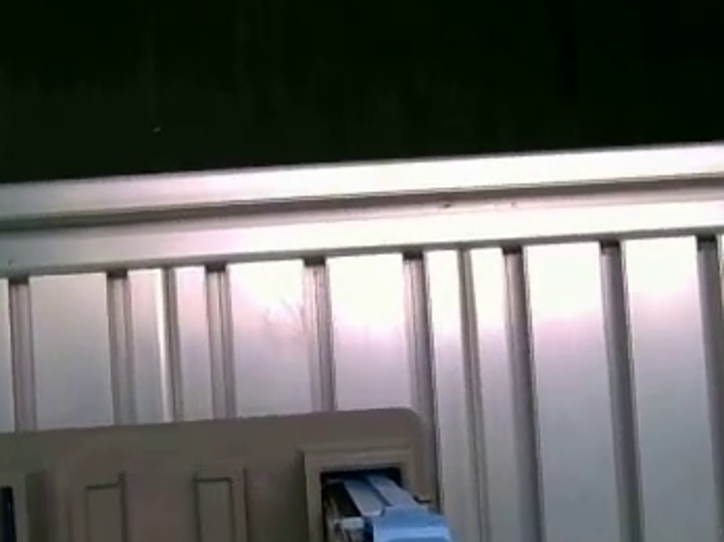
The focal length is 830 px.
> Is the surface at <549, 403> nearer than 20 inches to the camera or not?
yes
> The surface at <491, 42> — depth?
47 inches
> For the log: distance between the surface at <478, 103> and the surface at <631, 169>?
34 inches
> How far into the scene is the surface at <23, 474>, counting from the camera?
11 inches
> Distance of the surface at <537, 90> from the lens?
47 inches
> How far is it from the surface at <537, 90> over to the surface at <316, 292>?
36 inches
> Let me know the depth of the surface at <478, 103>.
46 inches
> Estimate how far from the lens the surface at <631, 169> is.
14 inches
